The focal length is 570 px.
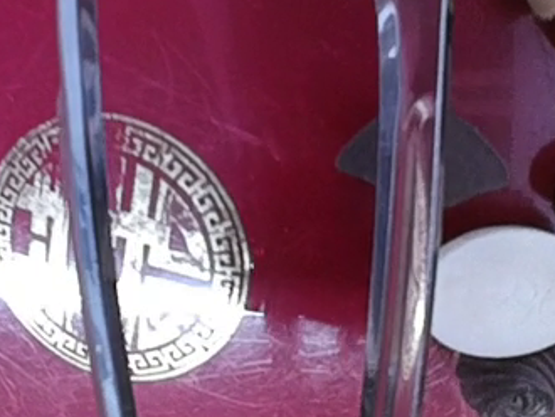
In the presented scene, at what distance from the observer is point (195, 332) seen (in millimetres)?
136

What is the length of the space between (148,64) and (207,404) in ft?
0.284

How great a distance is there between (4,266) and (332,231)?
0.085 metres

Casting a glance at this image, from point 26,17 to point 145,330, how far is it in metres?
0.081

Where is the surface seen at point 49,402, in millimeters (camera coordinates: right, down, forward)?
(-65, 58, 151)

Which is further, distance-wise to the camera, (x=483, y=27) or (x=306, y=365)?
(x=306, y=365)

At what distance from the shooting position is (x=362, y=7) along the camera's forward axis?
0.110m

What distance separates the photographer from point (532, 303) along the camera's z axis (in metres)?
0.107

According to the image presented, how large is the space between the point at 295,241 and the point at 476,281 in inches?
1.60

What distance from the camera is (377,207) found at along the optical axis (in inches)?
4.74

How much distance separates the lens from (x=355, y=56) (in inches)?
4.45

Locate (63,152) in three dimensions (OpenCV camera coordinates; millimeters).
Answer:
(-50, -12, 126)

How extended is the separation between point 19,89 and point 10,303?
5.8 centimetres

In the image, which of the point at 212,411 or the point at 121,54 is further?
the point at 212,411

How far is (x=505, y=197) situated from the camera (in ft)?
0.388

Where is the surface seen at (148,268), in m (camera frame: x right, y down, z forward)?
(-0.030, 0.014, 0.132)

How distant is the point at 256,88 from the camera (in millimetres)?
117

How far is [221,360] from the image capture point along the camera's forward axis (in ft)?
0.453

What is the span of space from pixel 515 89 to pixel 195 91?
68 mm

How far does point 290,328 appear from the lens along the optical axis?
5.24 inches
